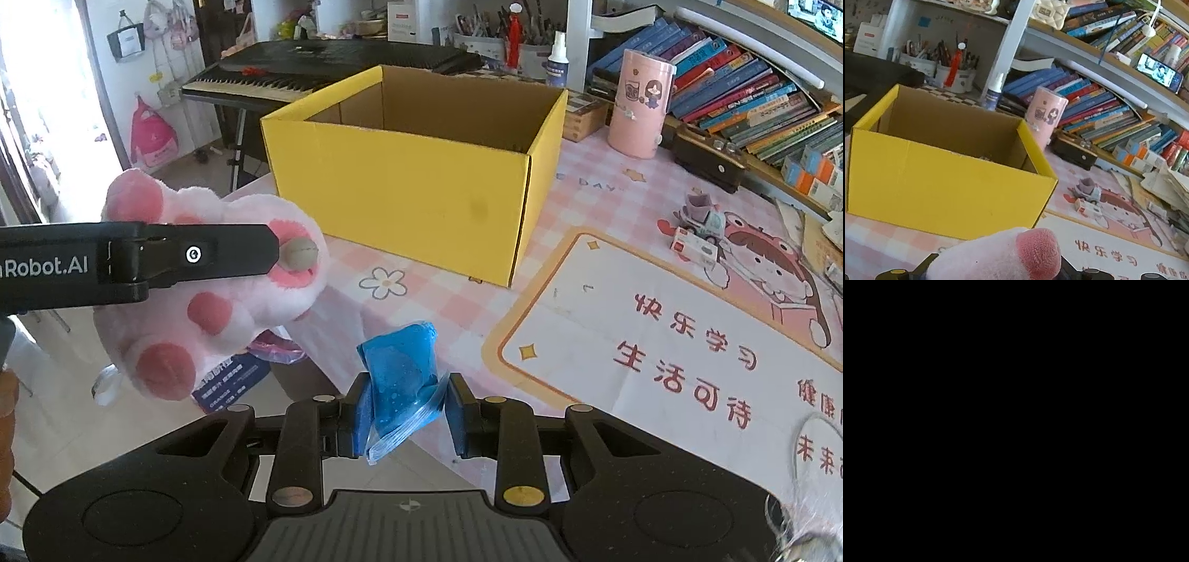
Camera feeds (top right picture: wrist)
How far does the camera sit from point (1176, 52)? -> 0.777 meters
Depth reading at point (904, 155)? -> 0.272 meters
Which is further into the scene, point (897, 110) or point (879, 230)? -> point (897, 110)
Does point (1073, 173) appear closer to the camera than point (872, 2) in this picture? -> yep
